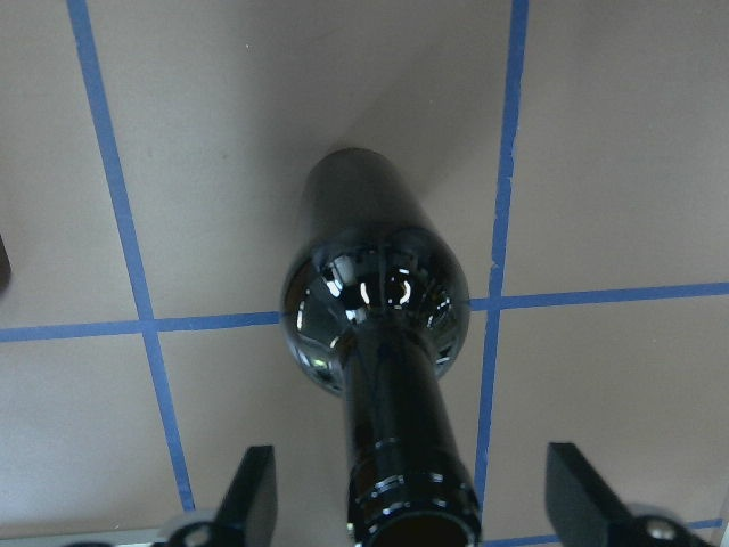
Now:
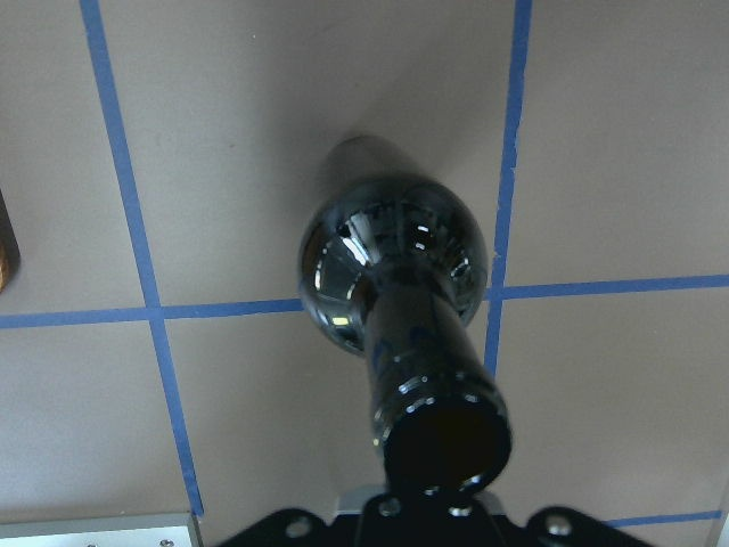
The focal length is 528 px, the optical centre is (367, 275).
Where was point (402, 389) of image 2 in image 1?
moved
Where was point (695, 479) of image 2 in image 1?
[695, 488]
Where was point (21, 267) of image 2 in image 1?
[11, 280]
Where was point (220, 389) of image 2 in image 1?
[215, 401]
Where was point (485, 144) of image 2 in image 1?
[482, 153]
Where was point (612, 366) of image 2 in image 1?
[611, 375]
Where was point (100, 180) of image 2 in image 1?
[92, 192]
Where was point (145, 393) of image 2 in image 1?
[138, 407]
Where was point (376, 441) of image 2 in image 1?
moved
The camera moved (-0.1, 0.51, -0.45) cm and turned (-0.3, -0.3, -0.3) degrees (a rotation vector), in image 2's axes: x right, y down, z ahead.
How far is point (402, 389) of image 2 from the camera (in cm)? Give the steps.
In image 1: it moved, so can't triangulate
Depth: about 10.8 cm
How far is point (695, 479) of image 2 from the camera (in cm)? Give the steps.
In image 1: (695, 488)
Lens distortion: small
Without the rotation = (695, 488) rotated by (0.3, 0.3, 0.3) degrees = (697, 487)
Shift in y = 487 - 479 = 8 px, too small to triangulate
Depth: about 47.1 cm
